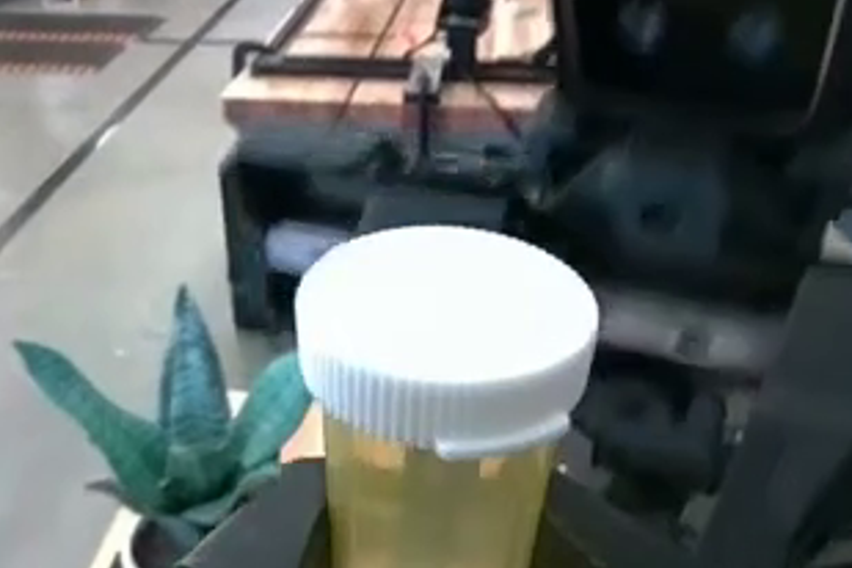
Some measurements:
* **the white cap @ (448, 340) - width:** 2.8 centimeters
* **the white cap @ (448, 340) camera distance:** 8.1 centimeters
